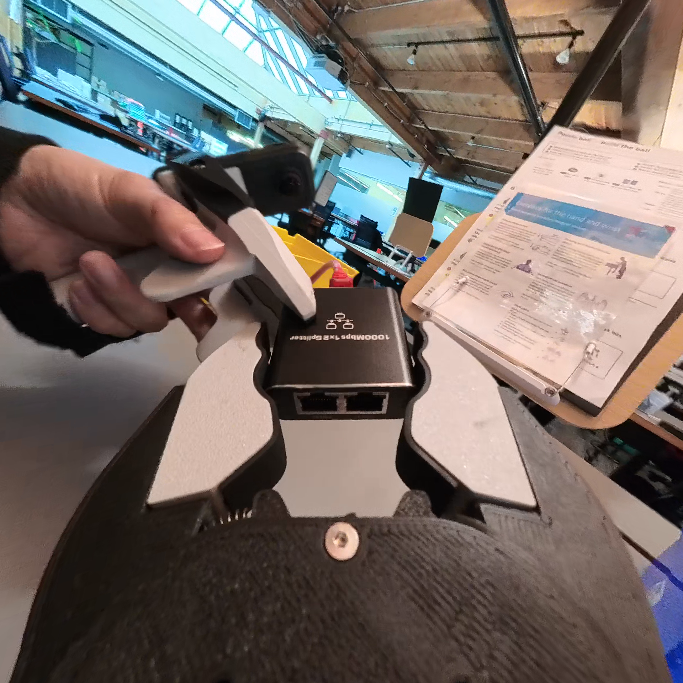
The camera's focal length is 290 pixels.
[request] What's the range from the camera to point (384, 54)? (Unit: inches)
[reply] 187.3
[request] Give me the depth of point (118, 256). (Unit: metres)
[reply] 0.155
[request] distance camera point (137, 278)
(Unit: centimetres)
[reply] 14.7
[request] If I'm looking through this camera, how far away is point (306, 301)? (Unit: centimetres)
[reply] 11.3
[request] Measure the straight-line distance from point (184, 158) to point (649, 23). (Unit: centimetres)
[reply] 352.8
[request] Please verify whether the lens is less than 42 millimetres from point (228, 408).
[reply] no
